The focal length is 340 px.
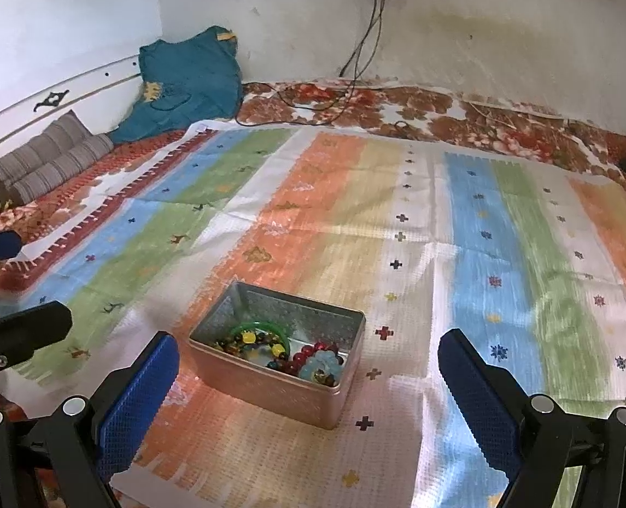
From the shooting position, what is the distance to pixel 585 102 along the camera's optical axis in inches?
30.07

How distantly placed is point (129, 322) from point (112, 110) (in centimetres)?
101.1

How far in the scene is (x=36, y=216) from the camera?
0.55m

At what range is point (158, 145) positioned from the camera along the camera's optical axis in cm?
84.8

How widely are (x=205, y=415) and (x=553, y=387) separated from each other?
1.190 feet

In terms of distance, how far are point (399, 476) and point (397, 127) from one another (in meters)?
0.84

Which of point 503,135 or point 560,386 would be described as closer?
point 560,386

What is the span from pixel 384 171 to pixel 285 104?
1.700 feet

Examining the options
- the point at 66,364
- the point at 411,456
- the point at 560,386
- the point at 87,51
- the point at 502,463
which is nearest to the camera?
the point at 502,463

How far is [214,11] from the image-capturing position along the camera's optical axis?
102.7cm

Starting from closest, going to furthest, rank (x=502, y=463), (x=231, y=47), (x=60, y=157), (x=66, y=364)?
(x=502, y=463), (x=66, y=364), (x=60, y=157), (x=231, y=47)

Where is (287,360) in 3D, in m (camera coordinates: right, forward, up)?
(-0.026, 0.334, -0.110)

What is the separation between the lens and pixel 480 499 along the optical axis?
20.1cm

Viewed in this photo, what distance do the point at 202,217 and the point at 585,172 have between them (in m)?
0.96

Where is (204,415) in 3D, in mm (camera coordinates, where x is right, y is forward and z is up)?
(-102, 280, -153)

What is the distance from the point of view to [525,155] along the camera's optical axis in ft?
2.44

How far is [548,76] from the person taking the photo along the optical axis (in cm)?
77.9

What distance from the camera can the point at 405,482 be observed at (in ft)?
0.69

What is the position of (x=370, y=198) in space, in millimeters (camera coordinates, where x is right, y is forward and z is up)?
(101, 578, 97)

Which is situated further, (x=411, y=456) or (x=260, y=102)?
(x=260, y=102)

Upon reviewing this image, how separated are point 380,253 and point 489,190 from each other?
1.053 feet

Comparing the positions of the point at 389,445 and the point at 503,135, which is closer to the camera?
the point at 389,445

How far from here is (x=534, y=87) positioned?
0.82 meters
